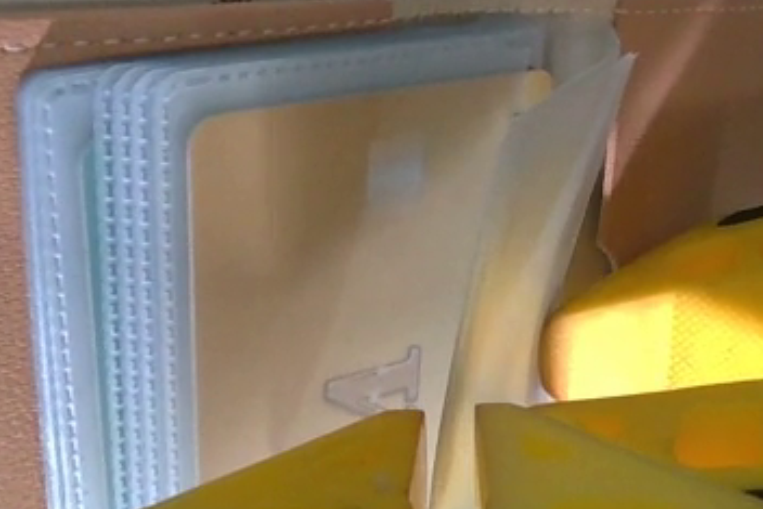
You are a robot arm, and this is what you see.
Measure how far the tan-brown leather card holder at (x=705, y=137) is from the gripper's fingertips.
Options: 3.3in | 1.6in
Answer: 3.3in
